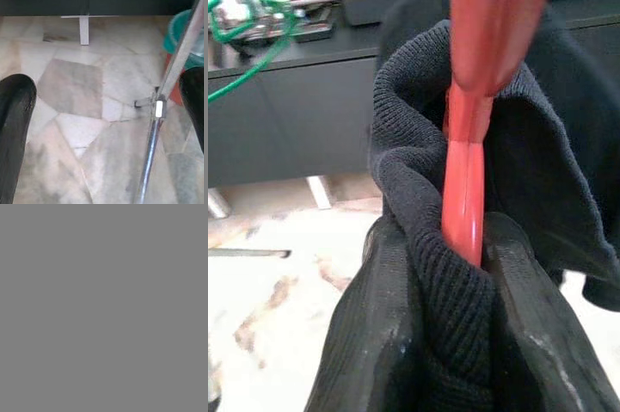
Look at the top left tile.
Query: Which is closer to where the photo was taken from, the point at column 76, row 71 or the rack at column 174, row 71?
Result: the rack at column 174, row 71
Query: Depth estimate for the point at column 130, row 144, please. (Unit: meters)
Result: 0.763 meters
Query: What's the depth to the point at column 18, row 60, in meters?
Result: 0.909 meters
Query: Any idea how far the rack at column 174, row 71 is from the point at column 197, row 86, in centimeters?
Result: 33.9 centimeters
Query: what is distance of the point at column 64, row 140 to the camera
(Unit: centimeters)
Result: 75.4 centimeters
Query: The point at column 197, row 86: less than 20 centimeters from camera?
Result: yes
